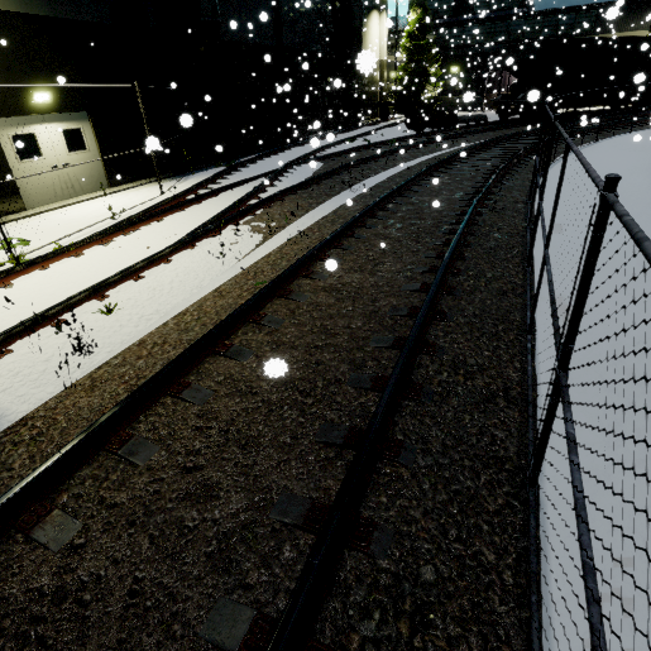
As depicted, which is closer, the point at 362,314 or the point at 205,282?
the point at 362,314

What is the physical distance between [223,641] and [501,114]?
29.8 m

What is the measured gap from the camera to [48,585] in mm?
2470

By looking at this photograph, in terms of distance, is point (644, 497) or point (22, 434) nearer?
point (644, 497)

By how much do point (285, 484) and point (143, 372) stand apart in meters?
2.16

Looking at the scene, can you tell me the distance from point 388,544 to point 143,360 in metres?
3.23

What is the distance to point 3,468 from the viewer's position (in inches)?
129

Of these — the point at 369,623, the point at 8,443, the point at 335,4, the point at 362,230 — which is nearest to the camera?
the point at 369,623

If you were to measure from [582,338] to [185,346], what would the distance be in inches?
176

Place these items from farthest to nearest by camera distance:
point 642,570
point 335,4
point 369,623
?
point 335,4 > point 642,570 > point 369,623

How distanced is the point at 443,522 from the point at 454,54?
4570 cm

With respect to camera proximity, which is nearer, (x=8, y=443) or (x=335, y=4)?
(x=8, y=443)

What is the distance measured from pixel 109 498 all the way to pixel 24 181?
1242 centimetres

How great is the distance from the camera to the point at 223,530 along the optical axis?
272cm

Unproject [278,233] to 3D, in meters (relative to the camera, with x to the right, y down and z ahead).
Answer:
(-1.01, -2.02, 8.61)

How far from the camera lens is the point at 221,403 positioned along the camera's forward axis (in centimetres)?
377

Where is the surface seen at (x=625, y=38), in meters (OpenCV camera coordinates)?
(17.57, -16.88, 22.98)

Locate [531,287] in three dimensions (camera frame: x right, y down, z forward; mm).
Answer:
(2884, -550, 5683)

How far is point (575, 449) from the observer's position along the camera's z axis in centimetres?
192

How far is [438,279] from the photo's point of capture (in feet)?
17.3

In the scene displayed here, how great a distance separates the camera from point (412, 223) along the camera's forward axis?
27.0 ft

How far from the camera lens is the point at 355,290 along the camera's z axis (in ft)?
18.6

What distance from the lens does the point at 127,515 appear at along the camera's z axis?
9.33 ft
